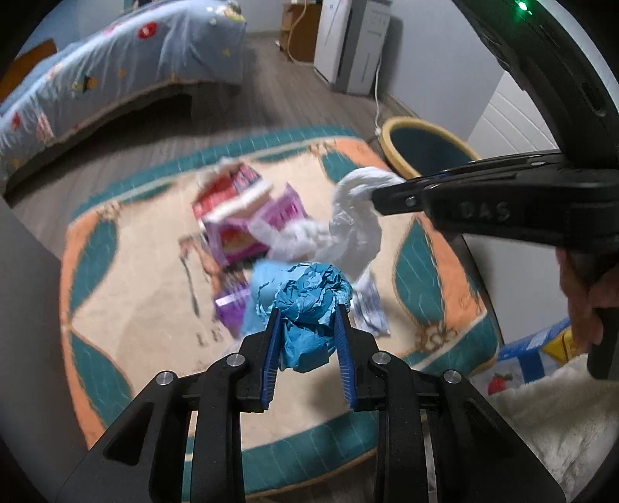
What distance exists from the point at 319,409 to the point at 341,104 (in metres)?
1.157

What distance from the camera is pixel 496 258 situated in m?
0.494

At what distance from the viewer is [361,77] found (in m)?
0.971

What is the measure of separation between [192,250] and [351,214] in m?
0.182

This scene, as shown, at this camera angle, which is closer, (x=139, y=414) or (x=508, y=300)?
(x=139, y=414)

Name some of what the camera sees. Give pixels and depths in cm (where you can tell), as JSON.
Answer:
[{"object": "crumpled blue paper ball", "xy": [310, 306], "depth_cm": 11.8}, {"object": "blue quilt", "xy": [97, 77]}, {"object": "white fluffy blanket", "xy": [549, 418]}]

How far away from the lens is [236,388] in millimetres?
66

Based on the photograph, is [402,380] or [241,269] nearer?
[402,380]

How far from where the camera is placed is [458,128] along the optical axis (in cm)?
67.0

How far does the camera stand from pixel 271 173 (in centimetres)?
30.9

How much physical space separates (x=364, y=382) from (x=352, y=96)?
1.326m

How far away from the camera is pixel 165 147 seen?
2.224 ft

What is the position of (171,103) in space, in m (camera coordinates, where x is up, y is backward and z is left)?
(0.717, -0.815, 0.652)

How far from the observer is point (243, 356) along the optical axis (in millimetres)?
76

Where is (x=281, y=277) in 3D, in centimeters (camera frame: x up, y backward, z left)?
(-1.3, -13.8, 1.6)

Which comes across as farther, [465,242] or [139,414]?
[465,242]

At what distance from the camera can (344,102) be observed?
97.2 cm

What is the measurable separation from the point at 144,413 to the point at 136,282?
0.731 ft
